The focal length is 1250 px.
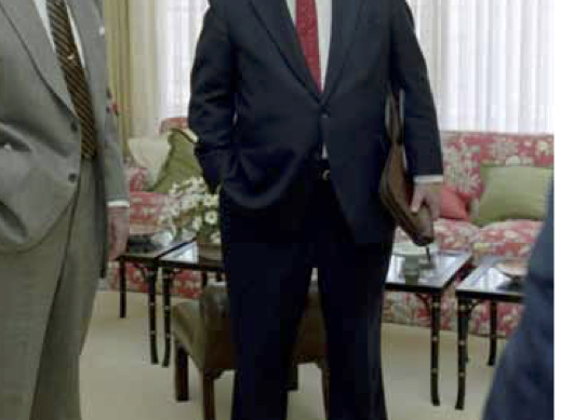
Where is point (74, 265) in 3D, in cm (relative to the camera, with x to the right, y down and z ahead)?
(-53, 14, 318)

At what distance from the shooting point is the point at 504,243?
6005mm

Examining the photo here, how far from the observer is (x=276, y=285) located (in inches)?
142

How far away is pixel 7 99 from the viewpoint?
9.77ft

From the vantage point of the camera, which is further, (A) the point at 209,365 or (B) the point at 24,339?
(A) the point at 209,365

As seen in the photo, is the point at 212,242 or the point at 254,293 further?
the point at 212,242

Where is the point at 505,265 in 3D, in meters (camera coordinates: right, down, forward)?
(0.90, 0.22, 5.18)

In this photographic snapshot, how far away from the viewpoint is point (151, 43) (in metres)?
7.85

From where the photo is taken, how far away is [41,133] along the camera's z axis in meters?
3.02

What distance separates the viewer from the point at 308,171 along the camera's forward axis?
138 inches

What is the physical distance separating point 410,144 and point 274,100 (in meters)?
0.42

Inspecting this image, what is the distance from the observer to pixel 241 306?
3662 millimetres

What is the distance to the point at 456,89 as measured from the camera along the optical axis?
723cm

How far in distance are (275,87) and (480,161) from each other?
3489 mm

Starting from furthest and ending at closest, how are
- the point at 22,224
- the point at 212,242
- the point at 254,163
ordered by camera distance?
the point at 212,242 > the point at 254,163 > the point at 22,224

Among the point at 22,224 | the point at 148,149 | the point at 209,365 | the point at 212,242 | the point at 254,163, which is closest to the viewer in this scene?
the point at 22,224

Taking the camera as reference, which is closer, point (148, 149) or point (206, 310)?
point (206, 310)

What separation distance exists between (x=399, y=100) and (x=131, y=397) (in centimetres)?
203

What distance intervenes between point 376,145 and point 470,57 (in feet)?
12.4

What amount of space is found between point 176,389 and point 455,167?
97.0 inches

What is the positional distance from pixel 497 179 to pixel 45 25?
3.89 meters

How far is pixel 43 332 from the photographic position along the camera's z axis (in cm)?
314

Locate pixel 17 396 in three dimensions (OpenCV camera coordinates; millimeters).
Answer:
(-661, 472, 3106)
